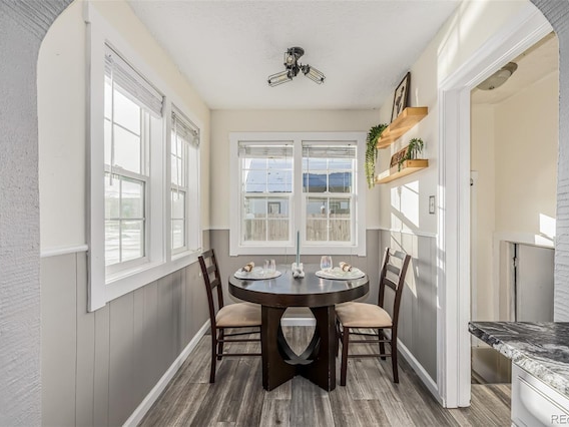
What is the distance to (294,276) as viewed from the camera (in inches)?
97.5

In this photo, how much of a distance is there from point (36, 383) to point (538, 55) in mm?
3340

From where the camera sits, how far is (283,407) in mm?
2053

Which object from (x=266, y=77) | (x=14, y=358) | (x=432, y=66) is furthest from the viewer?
(x=266, y=77)

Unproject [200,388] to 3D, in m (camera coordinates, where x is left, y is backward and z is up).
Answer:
(0.63, -2.32, -1.32)

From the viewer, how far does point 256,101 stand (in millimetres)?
3367

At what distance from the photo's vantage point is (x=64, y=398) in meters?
1.34

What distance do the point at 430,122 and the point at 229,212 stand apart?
7.63 feet

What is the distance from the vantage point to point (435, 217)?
7.11 ft

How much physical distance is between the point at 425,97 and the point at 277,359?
2301 millimetres

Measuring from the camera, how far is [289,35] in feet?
6.97

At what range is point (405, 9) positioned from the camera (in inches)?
72.7

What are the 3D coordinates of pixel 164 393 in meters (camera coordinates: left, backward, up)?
(0.87, -2.25, -1.31)

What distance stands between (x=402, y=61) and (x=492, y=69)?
929 millimetres

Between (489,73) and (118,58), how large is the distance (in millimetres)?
2138

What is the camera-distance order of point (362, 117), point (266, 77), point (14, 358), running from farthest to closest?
point (362, 117)
point (266, 77)
point (14, 358)

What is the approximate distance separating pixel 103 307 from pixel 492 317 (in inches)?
136

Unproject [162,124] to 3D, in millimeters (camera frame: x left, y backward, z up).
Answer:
(924, -2357, 678)

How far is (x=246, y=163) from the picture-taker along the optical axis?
12.2 ft

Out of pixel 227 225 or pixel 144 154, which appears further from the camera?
pixel 227 225

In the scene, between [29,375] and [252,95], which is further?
[252,95]

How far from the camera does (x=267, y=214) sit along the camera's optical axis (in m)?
3.72
